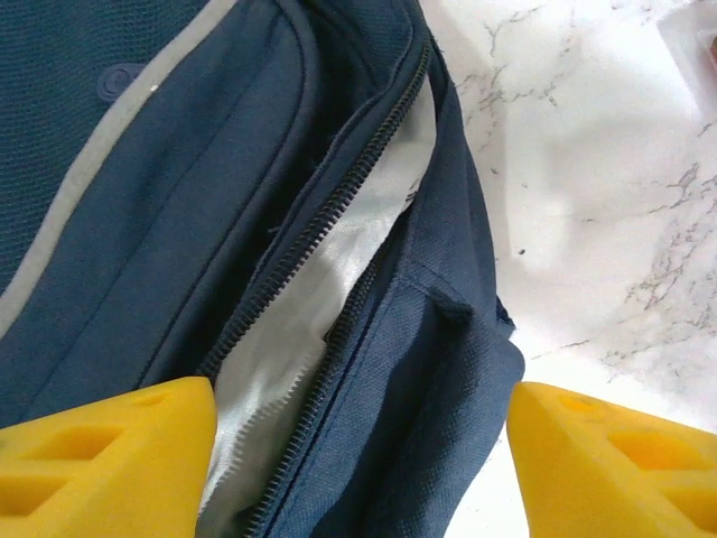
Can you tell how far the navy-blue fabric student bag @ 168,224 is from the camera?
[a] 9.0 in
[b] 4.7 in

b

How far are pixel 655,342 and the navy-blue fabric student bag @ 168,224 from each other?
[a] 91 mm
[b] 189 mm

b

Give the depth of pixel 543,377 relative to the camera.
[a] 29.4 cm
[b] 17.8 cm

b

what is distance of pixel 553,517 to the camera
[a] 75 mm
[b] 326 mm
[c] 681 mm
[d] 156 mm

a

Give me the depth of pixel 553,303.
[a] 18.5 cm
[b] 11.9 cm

a

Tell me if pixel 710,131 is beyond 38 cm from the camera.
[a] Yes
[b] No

b

